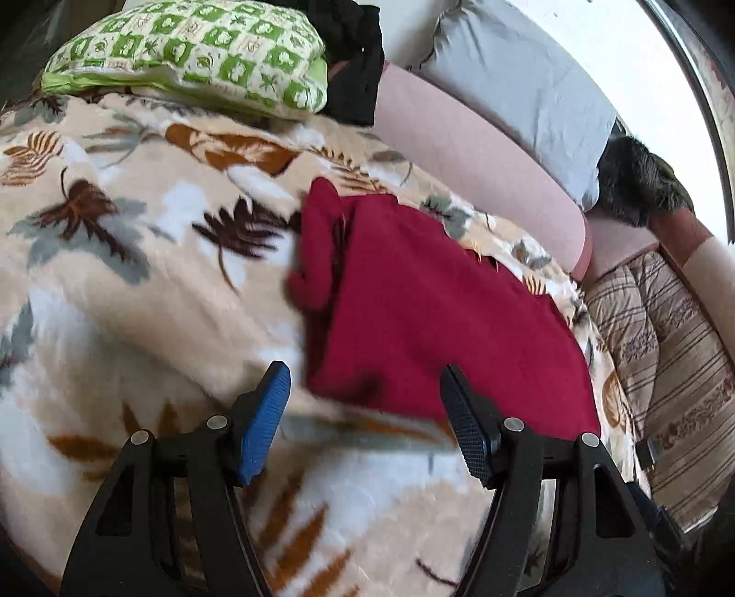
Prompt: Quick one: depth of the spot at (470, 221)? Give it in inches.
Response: 18.3 inches

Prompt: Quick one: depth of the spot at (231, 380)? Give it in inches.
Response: 4.4 inches

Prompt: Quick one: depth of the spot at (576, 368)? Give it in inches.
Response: 10.1 inches

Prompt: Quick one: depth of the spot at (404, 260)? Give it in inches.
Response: 8.1 inches

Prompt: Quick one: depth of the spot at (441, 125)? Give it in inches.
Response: 16.4 inches

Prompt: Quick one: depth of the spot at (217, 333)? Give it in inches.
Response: 4.9 inches

